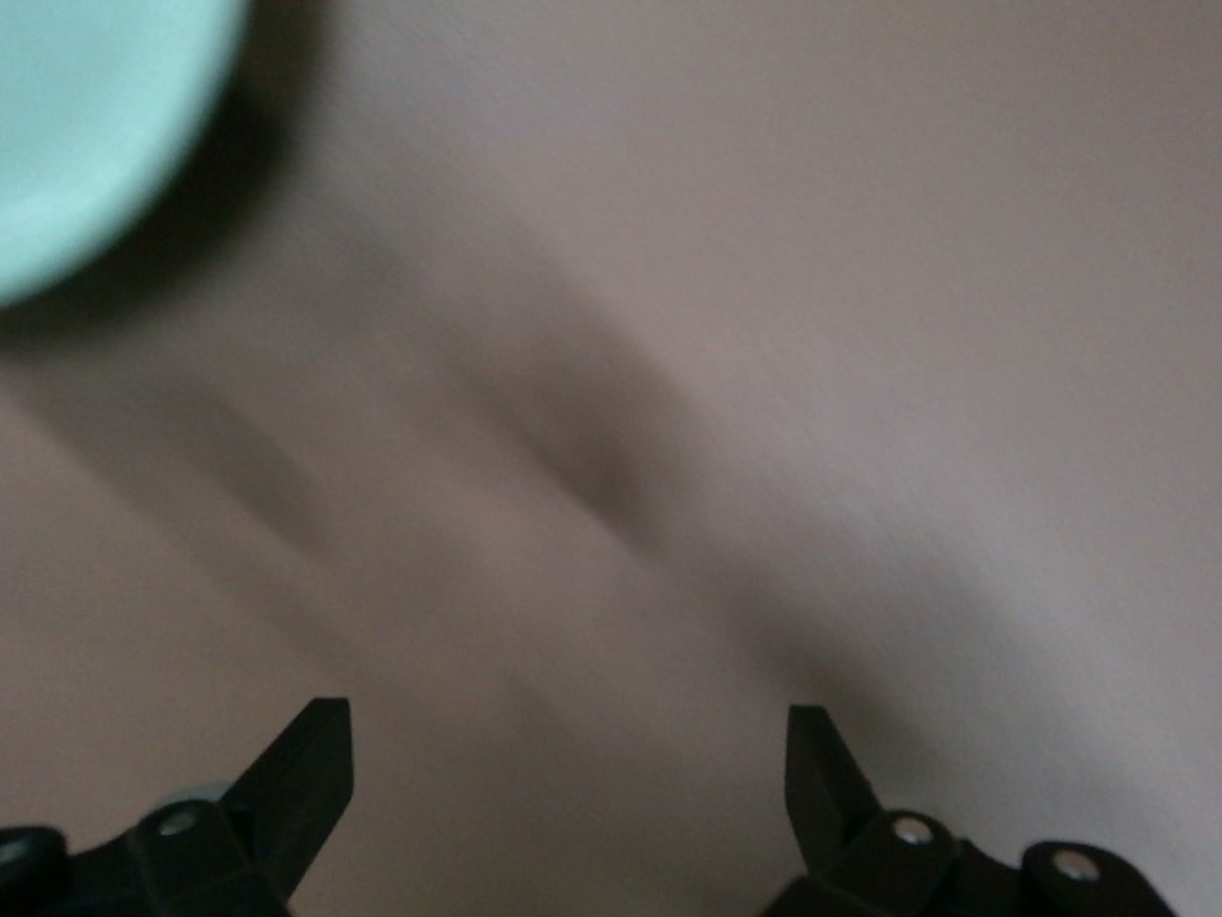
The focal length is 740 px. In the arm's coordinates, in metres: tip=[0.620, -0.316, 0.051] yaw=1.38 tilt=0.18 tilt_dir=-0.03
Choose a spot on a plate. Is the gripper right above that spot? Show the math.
Plate: pixel (88, 115)
Going straight down, the gripper lands at: (575, 633)
Error right in the picture ≈ -0.103 m
Error up in the picture ≈ 0.138 m
Picture right, in the arm's axes = (cos(yaw), sin(yaw)) = (cos(1.38), sin(1.38)) = (0.190, 0.982)
Picture up, in the arm's axes = (-sin(yaw), cos(yaw)) = (-0.982, 0.190)
Move = error right * picture right + error up * picture up = -0.103 * (0.190, 0.982) + 0.138 * (-0.982, 0.190) = (-0.155, -0.075) m
Goal = tip + move = (0.620, -0.316) + (-0.155, -0.075) = (0.465, -0.391) m
Distance to move = sqrt((-0.155)^2 + (-0.075)^2) = 0.172 m
Lined up (within 0.02 m)? 0.172 >= 0.02, so no
